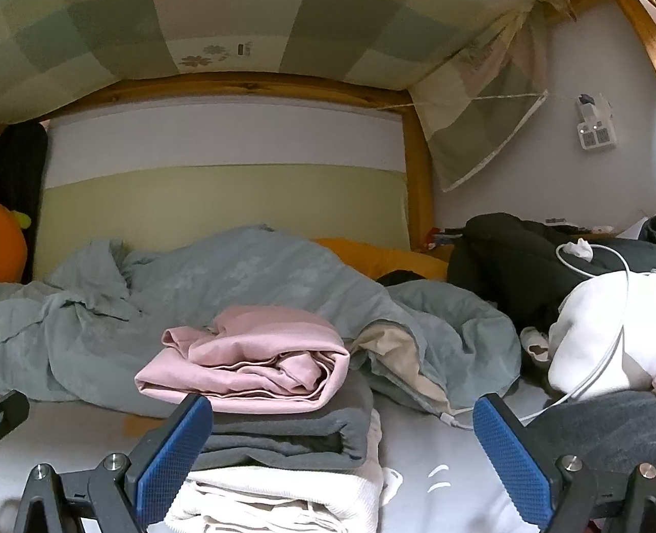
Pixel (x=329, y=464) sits 152 mm from the camera.
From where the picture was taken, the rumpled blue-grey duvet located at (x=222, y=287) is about 638 mm away.
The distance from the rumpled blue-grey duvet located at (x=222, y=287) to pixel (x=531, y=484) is 647 mm.
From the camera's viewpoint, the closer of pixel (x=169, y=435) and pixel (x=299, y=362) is pixel (x=169, y=435).
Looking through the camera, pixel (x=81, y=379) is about 341 mm away.
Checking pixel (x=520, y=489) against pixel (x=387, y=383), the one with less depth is pixel (x=520, y=489).
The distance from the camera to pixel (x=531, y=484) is 53 mm.
